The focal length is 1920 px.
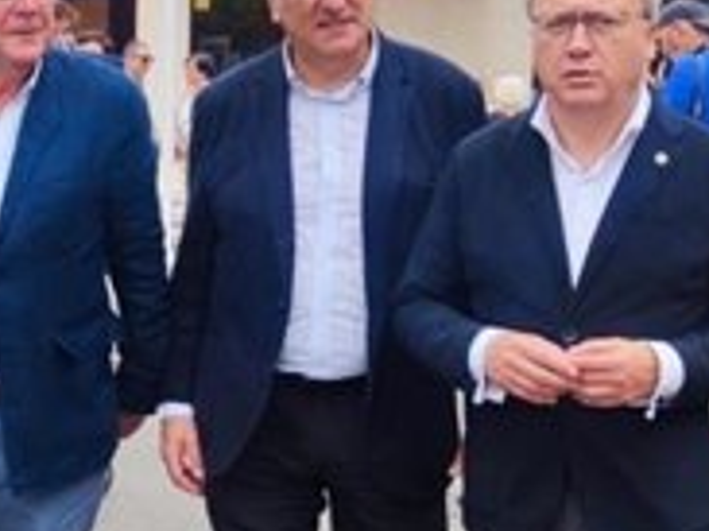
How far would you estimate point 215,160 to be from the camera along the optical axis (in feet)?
12.5

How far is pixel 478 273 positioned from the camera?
3446 millimetres

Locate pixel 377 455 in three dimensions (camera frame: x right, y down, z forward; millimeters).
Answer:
(43, 371, 3810)

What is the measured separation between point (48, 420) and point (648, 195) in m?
1.17

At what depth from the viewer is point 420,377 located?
3.82 meters

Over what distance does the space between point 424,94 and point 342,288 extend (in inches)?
16.2

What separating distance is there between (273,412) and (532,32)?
883mm

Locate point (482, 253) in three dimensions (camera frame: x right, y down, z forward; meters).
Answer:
(0.21, -0.02, 3.43)

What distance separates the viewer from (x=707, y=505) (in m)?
3.38

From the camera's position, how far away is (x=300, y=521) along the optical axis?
3.84 meters

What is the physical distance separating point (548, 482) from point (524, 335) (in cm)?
27

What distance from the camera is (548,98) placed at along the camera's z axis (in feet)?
11.3

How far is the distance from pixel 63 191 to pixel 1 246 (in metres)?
0.16

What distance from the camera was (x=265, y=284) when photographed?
3716 millimetres

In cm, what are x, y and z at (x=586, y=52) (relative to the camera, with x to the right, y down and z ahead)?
(37, -35, 333)

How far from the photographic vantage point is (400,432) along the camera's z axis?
3.83m

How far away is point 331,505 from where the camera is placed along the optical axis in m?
3.92

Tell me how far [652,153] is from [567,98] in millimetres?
169
